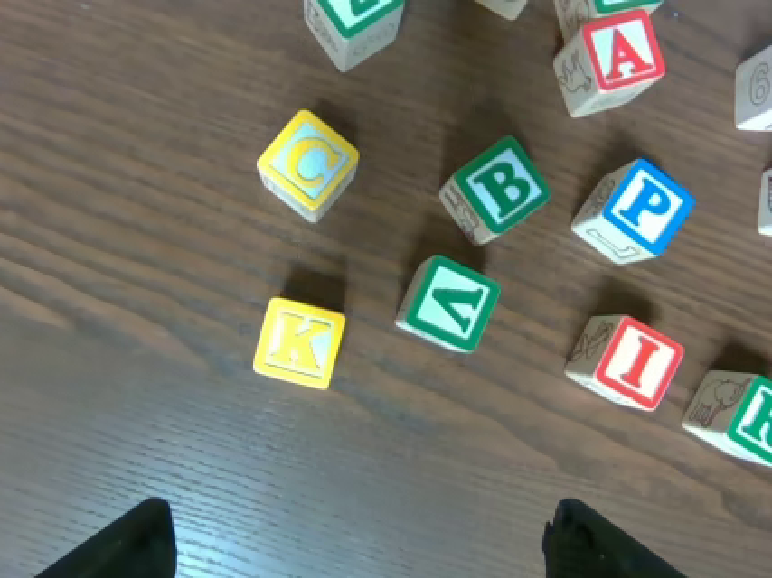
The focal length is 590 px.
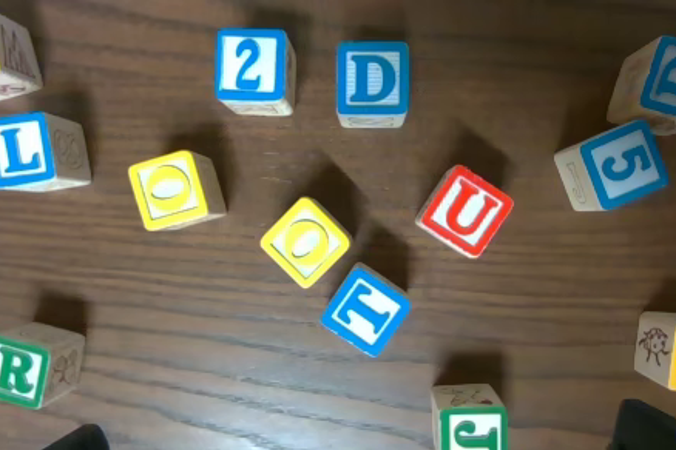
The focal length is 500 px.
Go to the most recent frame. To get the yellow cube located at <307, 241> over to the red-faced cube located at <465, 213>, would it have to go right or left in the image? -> right
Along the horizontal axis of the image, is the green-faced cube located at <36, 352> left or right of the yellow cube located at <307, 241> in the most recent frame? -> left
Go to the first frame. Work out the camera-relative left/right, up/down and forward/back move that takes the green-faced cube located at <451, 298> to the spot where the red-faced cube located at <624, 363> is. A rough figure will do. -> right by 7 centimetres; down by 3 centimetres; forward by 0 centimetres
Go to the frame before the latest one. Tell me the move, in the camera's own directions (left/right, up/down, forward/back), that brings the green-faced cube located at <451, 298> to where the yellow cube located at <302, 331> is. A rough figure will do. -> left by 6 centimetres; down by 1 centimetre; back by 0 centimetres
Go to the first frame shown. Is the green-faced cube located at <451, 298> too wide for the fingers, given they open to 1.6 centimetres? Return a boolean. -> true
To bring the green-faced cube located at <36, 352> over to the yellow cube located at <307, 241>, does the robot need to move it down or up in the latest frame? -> up
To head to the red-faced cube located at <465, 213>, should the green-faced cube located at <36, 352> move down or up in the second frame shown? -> up
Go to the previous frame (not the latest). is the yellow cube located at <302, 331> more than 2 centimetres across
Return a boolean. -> true
